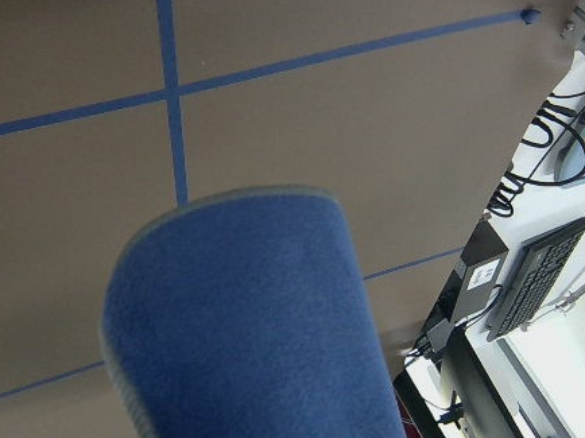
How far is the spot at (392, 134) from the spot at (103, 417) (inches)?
about 22.2 inches
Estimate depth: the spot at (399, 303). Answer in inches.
about 38.3 inches
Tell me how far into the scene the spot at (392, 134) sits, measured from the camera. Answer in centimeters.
about 62.0 centimeters
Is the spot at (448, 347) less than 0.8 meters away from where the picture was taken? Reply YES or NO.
NO
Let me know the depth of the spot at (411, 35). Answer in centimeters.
about 52.4 centimeters
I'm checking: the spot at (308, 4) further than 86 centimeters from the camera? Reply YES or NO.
NO
